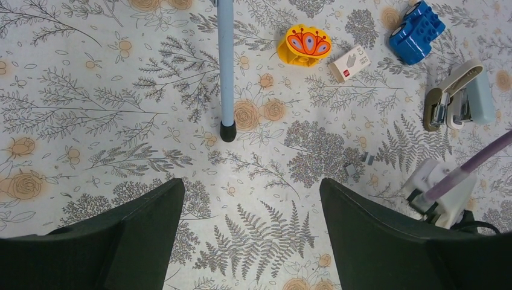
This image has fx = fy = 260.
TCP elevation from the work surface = 17 cm
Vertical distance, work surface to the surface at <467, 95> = 3 cm
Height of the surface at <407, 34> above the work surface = 3 cm
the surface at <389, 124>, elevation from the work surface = 0 cm
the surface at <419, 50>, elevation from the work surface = 3 cm
